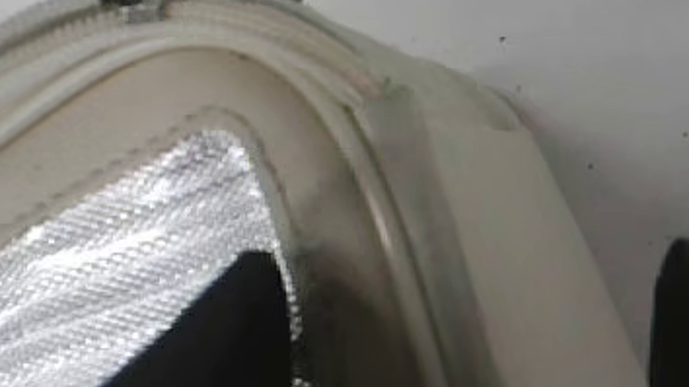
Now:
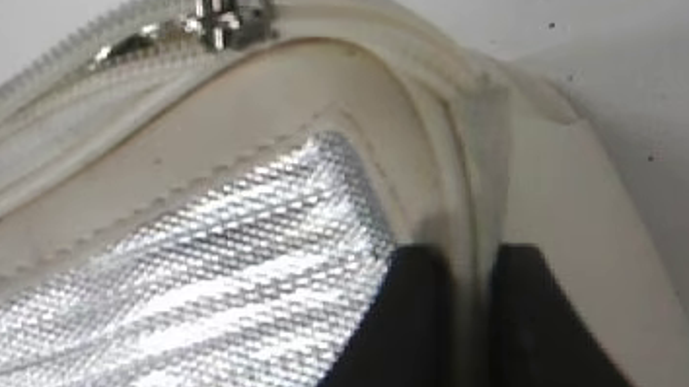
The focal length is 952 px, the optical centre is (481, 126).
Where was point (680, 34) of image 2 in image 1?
[620, 50]
